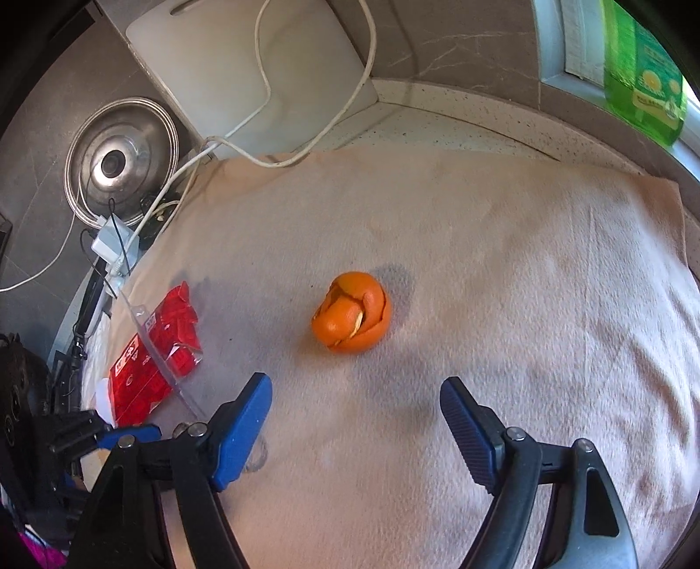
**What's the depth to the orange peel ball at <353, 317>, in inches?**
Roughly 5.8 inches.

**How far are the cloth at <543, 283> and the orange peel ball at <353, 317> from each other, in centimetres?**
Roughly 11.9 centimetres.

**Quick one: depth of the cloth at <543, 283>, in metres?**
Roughly 0.136 metres.

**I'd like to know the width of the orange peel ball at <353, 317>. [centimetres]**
Roughly 4.1 centimetres.

